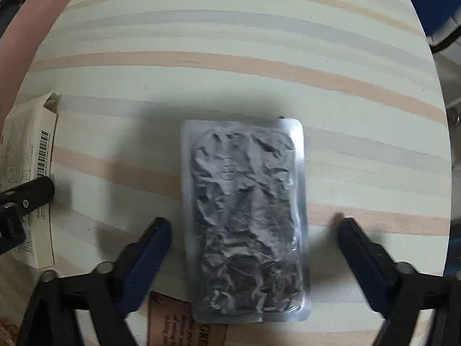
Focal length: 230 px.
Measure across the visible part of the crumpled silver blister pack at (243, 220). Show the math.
Actual span ≈ 5.7 cm
Endpoints: (183, 223), (306, 218)
Span in the image = √((306 - 183)² + (223 - 218)²) = 123 px
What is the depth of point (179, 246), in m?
0.11
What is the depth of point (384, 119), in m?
0.12
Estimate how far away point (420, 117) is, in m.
0.12
